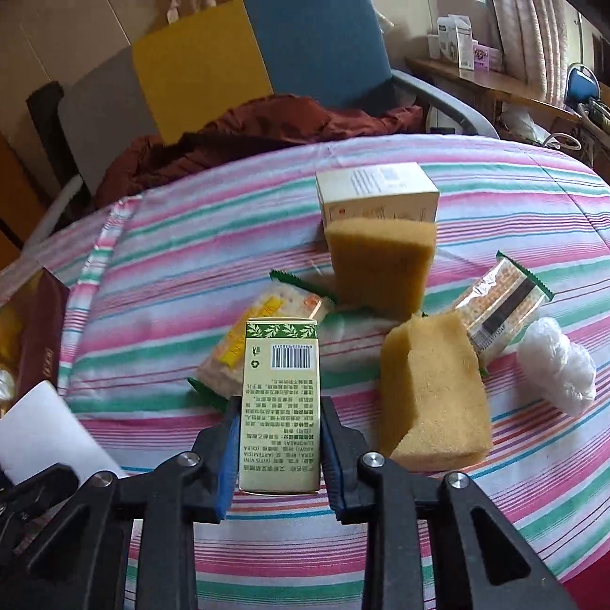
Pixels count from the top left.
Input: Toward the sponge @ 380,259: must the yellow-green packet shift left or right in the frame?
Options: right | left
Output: right
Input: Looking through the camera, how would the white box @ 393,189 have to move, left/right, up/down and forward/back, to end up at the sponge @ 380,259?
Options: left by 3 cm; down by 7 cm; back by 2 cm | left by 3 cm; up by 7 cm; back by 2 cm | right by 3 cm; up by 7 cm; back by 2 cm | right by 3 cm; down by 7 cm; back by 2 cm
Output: left by 3 cm; down by 7 cm; back by 2 cm
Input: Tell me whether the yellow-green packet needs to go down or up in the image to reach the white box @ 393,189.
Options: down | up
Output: up
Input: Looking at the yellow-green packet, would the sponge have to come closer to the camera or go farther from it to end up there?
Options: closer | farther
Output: closer
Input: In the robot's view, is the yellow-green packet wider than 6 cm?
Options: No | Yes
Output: No
